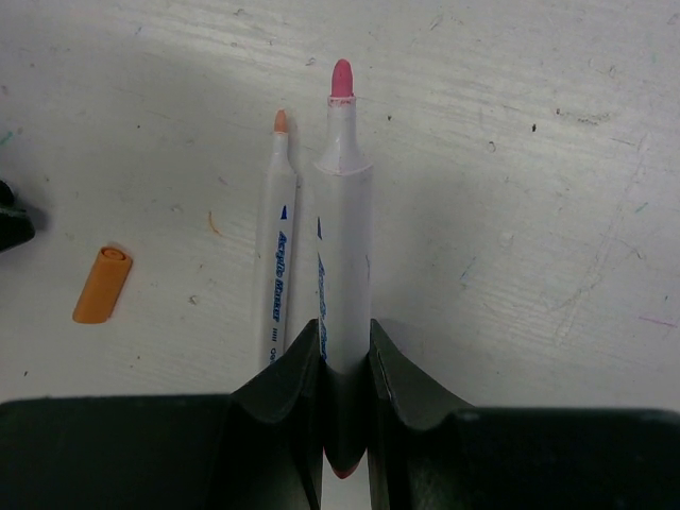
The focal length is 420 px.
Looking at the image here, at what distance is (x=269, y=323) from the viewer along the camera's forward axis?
15.1 centimetres

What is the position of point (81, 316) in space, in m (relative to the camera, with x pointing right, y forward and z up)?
(-0.104, 0.161, -0.021)

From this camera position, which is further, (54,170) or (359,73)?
(54,170)

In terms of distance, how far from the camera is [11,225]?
0.495ft

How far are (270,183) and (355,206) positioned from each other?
2.05 inches

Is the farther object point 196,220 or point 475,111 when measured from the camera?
point 196,220

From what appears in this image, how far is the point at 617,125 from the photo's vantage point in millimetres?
127

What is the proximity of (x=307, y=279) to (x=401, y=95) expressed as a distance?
71 mm

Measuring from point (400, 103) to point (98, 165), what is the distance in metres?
0.116

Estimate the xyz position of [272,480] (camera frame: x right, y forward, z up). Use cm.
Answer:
(-1.0, 5.3, -2.8)

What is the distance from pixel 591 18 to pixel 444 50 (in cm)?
4.3

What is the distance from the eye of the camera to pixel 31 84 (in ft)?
0.514

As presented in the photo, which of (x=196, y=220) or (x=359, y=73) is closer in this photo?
(x=359, y=73)

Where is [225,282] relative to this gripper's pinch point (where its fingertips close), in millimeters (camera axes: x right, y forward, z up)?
(-46, 11, 10)

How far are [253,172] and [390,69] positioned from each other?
2.30 inches

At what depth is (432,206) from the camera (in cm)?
14.1

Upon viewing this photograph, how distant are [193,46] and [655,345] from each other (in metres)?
0.188

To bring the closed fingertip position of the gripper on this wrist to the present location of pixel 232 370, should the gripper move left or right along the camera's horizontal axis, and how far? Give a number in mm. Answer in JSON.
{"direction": "left", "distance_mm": 45}

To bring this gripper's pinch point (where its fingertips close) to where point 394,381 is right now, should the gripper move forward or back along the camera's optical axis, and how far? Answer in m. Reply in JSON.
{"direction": "back", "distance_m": 0.061}

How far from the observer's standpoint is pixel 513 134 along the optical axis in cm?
13.3

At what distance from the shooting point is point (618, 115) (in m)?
0.127

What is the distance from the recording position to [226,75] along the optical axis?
144 millimetres

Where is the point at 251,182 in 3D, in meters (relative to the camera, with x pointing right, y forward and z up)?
(-0.035, 0.150, 0.029)

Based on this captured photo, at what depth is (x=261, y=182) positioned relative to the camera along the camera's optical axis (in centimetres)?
14.6

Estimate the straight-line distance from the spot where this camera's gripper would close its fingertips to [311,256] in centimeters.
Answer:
2.3
